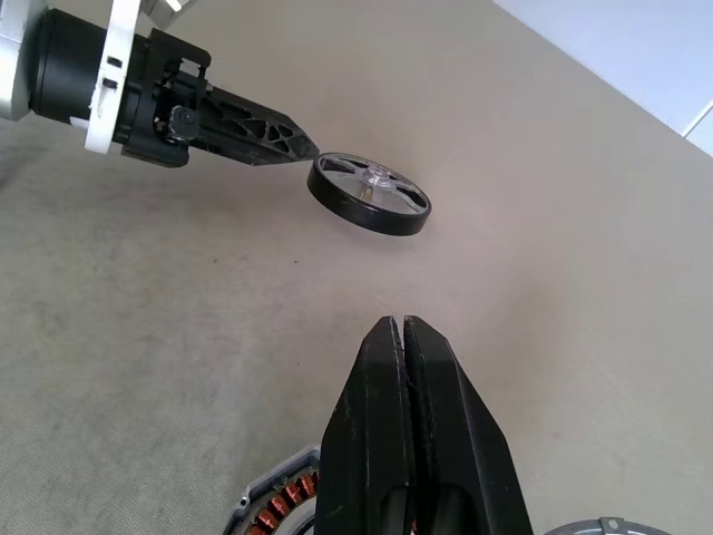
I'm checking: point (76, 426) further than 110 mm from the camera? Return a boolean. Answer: true
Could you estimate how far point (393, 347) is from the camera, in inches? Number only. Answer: 3.3
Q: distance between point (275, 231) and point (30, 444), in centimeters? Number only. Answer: 16.2
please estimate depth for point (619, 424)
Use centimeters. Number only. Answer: 23.0
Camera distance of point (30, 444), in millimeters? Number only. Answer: 172
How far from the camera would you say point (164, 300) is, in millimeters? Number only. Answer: 227
